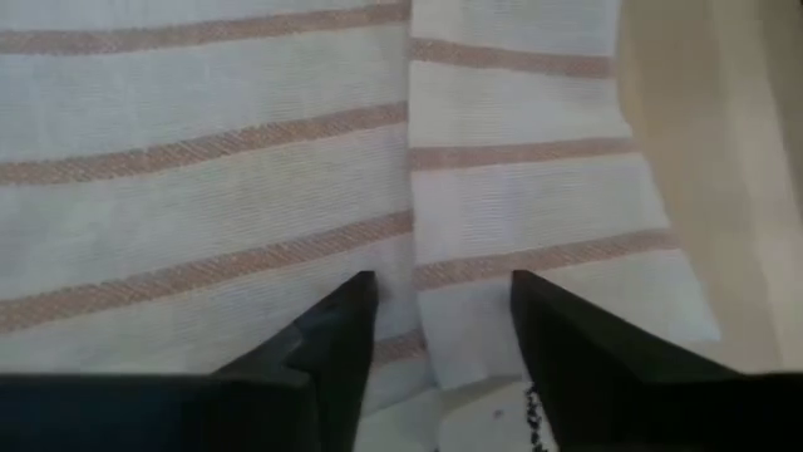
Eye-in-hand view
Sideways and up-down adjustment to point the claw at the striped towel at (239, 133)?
Move the gripper 5.2 cm left and 4.1 cm up.

